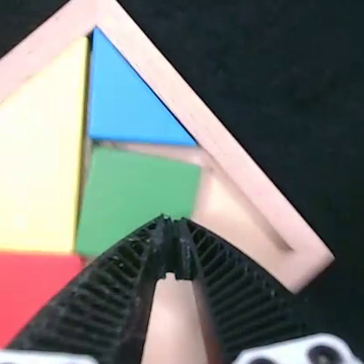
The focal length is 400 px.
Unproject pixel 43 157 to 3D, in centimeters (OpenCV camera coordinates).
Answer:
(-4.4, -0.8, 13.1)

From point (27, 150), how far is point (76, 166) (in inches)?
0.62

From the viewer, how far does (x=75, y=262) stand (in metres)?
0.133

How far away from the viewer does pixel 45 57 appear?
12.8cm

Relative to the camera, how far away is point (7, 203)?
131 millimetres

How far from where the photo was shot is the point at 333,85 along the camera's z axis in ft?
0.450

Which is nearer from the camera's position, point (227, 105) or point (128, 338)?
point (128, 338)

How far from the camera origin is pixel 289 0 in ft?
0.438

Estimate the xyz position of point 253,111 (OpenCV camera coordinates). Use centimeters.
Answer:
(2.5, -2.4, 13.6)

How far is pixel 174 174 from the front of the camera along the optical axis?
0.134 meters

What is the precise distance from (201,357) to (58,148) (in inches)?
3.45

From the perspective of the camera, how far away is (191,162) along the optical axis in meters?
0.136

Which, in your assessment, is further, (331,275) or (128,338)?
(331,275)

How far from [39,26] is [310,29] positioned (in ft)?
0.295

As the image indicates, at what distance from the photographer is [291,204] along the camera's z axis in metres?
0.141

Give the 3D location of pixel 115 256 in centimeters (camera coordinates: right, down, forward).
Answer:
(-1.8, 2.0, 10.9)

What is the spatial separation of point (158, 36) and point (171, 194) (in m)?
0.053

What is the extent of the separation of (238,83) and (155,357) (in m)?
0.100

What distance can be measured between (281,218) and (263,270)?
0.124ft

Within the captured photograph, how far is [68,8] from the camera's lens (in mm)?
128

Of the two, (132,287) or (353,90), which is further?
(353,90)
